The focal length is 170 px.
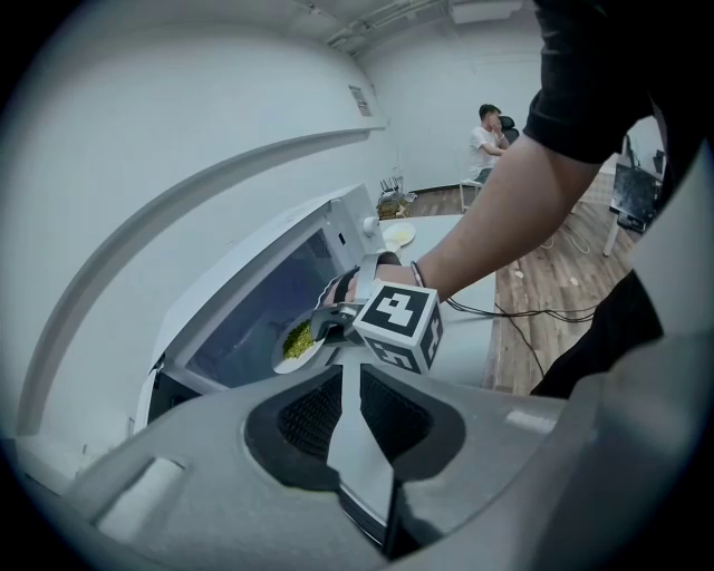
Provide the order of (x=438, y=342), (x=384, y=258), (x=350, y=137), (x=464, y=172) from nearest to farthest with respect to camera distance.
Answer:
(x=438, y=342) → (x=384, y=258) → (x=350, y=137) → (x=464, y=172)

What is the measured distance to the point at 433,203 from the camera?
2.63m

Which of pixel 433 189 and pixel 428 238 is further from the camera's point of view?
pixel 433 189

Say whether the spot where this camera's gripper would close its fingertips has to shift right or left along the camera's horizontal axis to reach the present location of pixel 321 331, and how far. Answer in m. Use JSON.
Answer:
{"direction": "left", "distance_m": 0.055}

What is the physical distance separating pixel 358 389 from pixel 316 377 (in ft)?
0.78

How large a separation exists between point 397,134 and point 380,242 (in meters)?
3.58

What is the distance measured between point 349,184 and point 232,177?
1450mm

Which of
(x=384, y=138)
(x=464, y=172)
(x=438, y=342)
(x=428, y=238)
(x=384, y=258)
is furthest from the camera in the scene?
(x=384, y=138)

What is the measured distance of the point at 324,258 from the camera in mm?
334

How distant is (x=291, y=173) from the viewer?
1.38 m

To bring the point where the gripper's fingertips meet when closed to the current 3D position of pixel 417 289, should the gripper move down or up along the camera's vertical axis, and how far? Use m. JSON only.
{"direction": "up", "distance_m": 0.047}

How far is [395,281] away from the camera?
7.87 inches

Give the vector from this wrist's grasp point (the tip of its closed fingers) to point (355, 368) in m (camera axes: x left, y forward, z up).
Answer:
(0.003, 0.197, -0.114)

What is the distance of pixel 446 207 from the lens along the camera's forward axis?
2.34m

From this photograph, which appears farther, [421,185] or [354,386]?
[421,185]

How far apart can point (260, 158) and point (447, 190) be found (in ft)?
10.73

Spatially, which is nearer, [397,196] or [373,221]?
[373,221]

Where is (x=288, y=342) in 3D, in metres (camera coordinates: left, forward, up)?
(0.130, 0.320, -0.123)

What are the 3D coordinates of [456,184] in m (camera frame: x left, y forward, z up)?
(-2.003, 2.670, 1.893)

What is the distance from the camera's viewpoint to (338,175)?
1863mm

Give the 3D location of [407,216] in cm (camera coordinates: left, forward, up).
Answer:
(-87.9, 251.4, 105.3)

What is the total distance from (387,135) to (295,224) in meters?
3.73

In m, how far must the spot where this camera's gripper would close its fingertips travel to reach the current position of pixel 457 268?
0.15

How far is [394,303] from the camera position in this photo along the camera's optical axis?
15.9 centimetres

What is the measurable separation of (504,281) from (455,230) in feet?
4.50

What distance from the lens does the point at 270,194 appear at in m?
1.25

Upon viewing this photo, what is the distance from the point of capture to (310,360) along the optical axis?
0.878 ft
